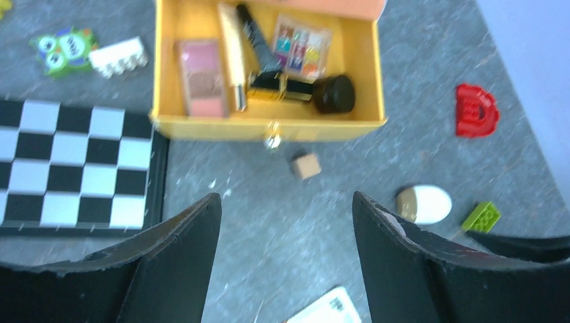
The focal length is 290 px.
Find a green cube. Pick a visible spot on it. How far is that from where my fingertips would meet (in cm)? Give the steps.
Where the fingertips would meet: at (285, 198), depth ≈ 14.9 cm
Green cube: at (481, 220), depth ≈ 48.5 cm
Ahead = object depth − fingertip depth = 48.5 − 14.9 = 33.6 cm
Right of the fingertips ≈ 32.5 cm
Down from the fingertips ≈ 7.9 cm
Distance = √(ahead² + right² + down²) = √(33.6² + 32.5² + 7.9²) = 47.4 cm
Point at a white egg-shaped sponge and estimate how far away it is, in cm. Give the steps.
Location: (422, 201)
Edges: (424, 185), (424, 224)
Span in the image = 224 − 185 = 39 px
Physical span ≈ 6.2 cm
Depth = focal length × physical span / span in the image = 290 × 6.2 / 39 = 46.1 cm
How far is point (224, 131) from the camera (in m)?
0.29
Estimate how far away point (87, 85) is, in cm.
38.9
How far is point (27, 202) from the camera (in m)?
0.33
